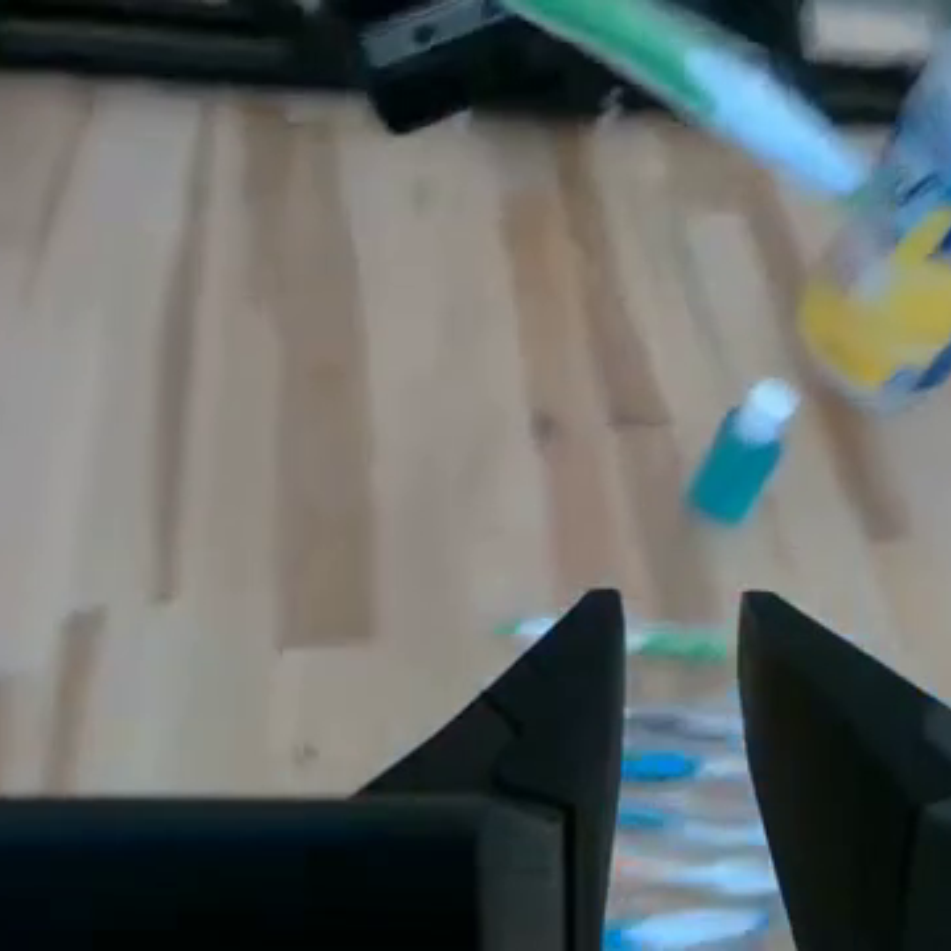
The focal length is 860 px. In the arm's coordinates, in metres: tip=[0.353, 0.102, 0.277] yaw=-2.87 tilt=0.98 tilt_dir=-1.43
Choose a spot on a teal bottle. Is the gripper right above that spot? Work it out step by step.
Teal bottle: pixel (743, 453)
Going straight down, the gripper lands at: (488, 928)
Error right in the picture ≈ 0.104 m
Error up in the picture ≈ 0.205 m
Picture right, in the arm's axes = (cos(yaw), sin(yaw)) = (cos(-2.87), sin(-2.87)) = (-0.963, -0.268)
Picture up, in the arm's axes = (-sin(yaw), cos(yaw)) = (0.268, -0.963)
Move = error right × picture right + error up × picture up = 0.104 × (-0.963, -0.268) + 0.205 × (0.268, -0.963) = (-0.045, -0.225) m
Target = tip + move = (0.353, 0.102) + (-0.045, -0.225) = (0.308, -0.123) m
Length of the move = √((-0.045)² + (-0.225)²) = 0.229 m
Lined up (within 0.02 m)? 0.229 ≥ 0.02, so no
